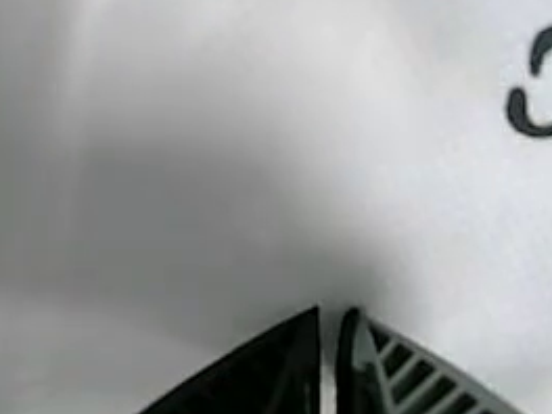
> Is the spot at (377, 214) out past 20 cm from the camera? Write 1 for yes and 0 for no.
0
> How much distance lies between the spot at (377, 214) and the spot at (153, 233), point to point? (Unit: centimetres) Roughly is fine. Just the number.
3
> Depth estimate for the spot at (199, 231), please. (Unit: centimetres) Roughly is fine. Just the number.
14
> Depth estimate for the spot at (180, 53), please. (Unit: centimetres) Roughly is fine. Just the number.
14
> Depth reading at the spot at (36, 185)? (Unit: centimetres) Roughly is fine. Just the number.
14
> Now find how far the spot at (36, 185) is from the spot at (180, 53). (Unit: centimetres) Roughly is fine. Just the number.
3
